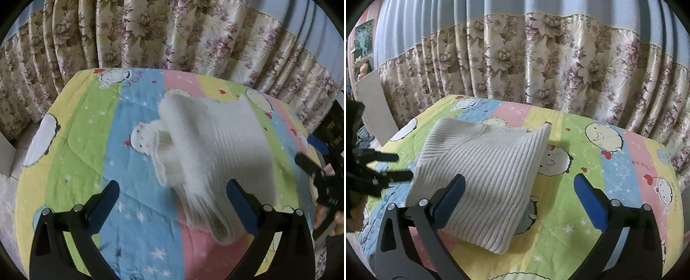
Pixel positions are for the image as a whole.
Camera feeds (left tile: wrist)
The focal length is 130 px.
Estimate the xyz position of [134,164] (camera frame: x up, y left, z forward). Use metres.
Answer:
(-0.037, 0.060, 0.204)

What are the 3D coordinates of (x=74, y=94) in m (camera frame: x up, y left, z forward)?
(0.129, 0.268, 0.273)

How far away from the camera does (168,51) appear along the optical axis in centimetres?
51.8

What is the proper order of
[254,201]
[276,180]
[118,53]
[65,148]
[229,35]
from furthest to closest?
[118,53] > [229,35] > [276,180] > [65,148] > [254,201]

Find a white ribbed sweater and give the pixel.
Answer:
(217, 148)

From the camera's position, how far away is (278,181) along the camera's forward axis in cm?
22.8

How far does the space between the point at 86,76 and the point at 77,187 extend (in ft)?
1.173

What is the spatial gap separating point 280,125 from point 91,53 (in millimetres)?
883

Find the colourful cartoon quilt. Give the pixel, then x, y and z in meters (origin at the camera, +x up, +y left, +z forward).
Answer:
[86, 133], at (0.015, 0.167, 0.217)

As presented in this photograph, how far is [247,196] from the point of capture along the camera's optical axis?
0.077 m

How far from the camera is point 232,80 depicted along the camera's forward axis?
667 millimetres

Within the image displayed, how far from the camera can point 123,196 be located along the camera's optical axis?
0.566ft

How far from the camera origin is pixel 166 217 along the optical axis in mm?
165

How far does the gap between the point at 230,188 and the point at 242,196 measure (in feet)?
0.066

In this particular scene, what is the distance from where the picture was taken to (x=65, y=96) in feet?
0.865

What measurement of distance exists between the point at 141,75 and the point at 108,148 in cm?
26.5

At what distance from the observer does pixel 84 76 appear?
0.326 m

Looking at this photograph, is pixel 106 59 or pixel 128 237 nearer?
pixel 128 237

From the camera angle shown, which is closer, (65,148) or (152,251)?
(152,251)
